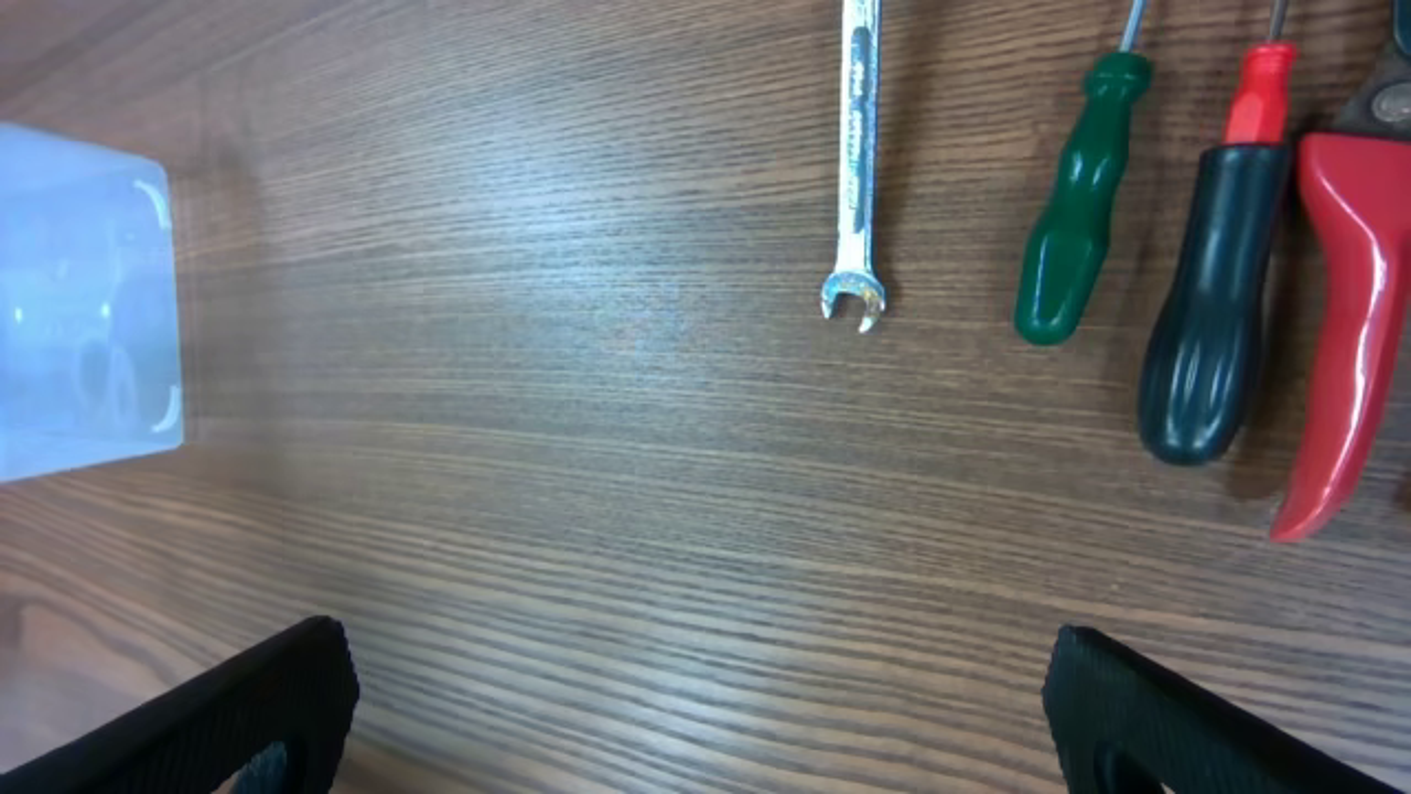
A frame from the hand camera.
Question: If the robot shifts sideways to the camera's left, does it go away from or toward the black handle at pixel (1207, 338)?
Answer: Away from

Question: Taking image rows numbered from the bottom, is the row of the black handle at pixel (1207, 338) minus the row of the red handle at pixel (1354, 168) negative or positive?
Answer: Negative

